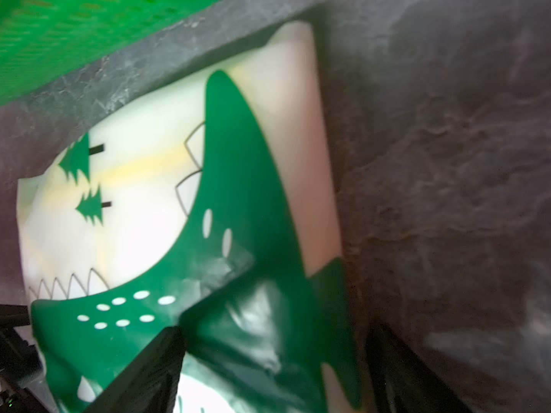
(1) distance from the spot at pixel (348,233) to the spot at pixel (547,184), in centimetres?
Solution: 5.5 centimetres
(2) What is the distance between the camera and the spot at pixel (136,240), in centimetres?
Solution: Depth: 10.5 centimetres.
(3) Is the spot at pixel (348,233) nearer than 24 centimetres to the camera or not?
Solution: yes
